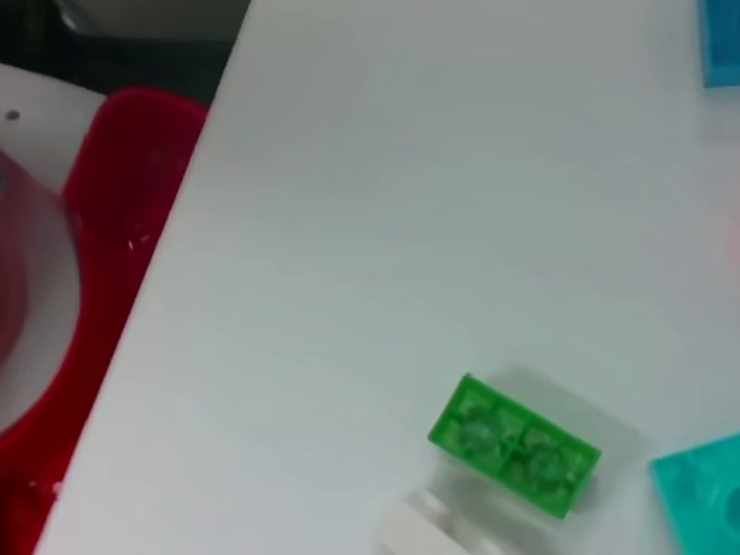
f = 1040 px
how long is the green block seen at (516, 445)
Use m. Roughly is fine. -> I'd guess 0.03 metres.
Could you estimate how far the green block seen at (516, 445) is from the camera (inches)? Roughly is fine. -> I'd estimate 8 inches.
